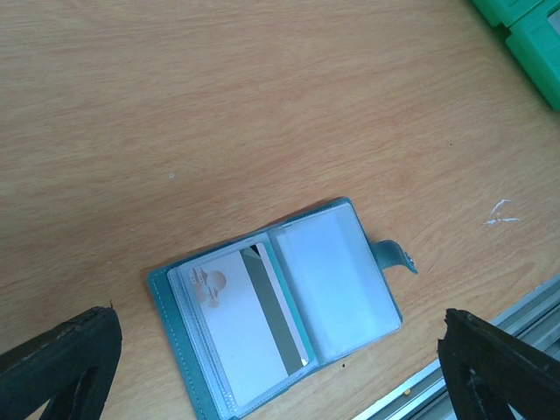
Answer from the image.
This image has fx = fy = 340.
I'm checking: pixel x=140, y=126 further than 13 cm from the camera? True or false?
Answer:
True
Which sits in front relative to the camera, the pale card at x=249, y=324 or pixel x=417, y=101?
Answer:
The pale card at x=249, y=324
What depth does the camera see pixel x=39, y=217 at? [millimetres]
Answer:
Around 200 mm
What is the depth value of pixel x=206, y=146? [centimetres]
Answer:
Around 24.4 cm
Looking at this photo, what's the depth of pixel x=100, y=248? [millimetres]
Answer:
Around 207 mm
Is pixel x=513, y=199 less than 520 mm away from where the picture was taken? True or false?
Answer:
True
